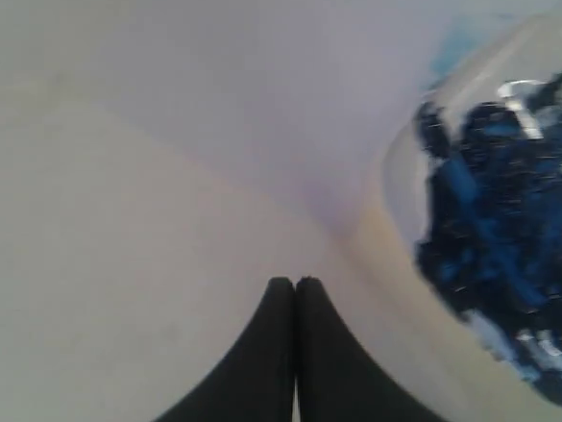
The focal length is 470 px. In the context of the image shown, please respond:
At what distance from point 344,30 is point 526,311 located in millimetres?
249

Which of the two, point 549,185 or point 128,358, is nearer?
point 128,358

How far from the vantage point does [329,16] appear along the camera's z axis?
1.174 ft

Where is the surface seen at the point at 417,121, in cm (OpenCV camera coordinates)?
(9.9, -6.5, 34.0)

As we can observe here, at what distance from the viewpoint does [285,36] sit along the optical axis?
1.133ft

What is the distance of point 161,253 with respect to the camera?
29.3 centimetres

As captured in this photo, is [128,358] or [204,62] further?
[204,62]

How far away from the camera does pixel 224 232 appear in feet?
1.003

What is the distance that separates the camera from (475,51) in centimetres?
38.5

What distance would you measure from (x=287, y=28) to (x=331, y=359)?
31.0cm

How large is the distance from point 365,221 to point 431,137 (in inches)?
3.27

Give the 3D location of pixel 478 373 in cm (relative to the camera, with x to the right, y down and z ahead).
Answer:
(13.8, 11.2, 33.6)

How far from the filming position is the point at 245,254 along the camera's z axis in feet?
1.006

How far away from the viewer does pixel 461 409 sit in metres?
0.327

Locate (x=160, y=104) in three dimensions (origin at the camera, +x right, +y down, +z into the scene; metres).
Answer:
(-0.079, -0.070, 0.311)

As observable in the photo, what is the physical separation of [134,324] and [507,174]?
0.949 feet

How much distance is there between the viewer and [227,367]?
3.11 inches

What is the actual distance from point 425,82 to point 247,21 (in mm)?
146

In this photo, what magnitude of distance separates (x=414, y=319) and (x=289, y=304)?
9.93 inches

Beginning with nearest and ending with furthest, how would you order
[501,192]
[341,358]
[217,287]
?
[341,358] < [217,287] < [501,192]

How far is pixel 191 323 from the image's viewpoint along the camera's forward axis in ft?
0.950

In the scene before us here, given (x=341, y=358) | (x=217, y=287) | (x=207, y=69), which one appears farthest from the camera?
(x=207, y=69)

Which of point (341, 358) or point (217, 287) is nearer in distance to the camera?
point (341, 358)
